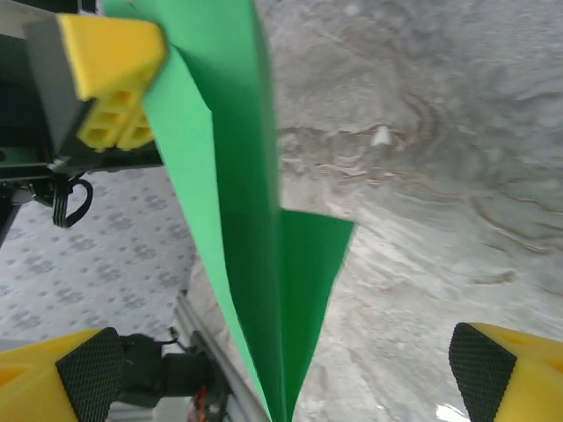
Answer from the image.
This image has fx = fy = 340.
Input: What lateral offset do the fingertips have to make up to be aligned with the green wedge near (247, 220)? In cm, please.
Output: left 1.4 cm
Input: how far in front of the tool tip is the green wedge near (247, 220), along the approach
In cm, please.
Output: 4.4 cm
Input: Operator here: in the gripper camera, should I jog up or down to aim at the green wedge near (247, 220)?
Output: up
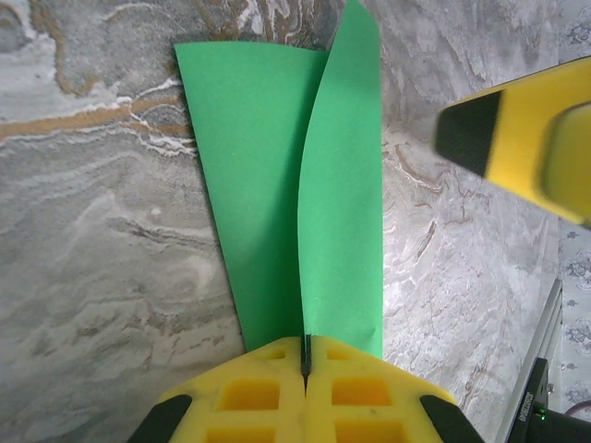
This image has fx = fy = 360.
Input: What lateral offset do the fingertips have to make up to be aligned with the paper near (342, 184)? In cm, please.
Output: right 1.0 cm
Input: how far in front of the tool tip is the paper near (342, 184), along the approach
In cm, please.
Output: 3.0 cm
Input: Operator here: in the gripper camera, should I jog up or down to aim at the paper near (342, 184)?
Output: up
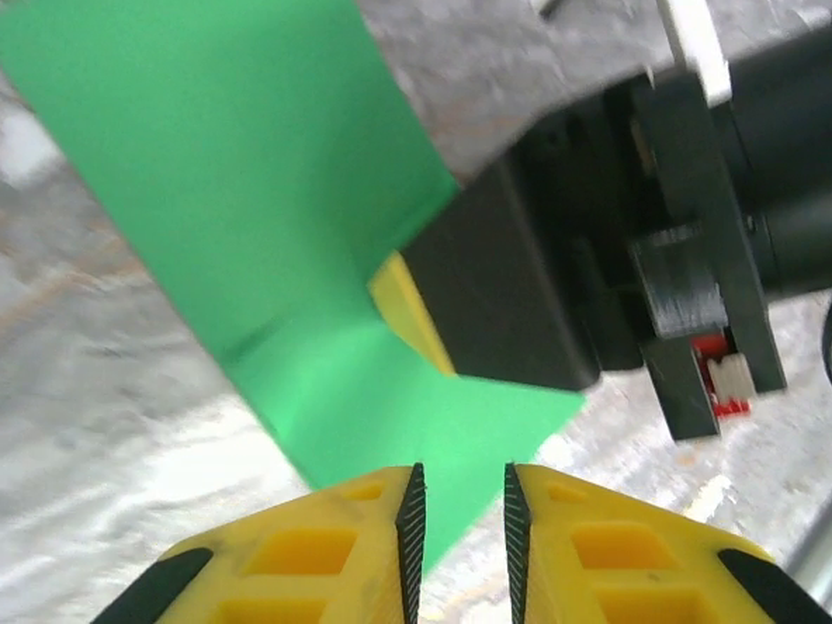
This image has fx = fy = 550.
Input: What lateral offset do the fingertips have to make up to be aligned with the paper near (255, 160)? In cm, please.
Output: left 6.1 cm
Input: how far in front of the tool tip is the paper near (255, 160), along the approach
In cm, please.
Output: 9.1 cm
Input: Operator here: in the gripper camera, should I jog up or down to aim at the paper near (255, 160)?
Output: up
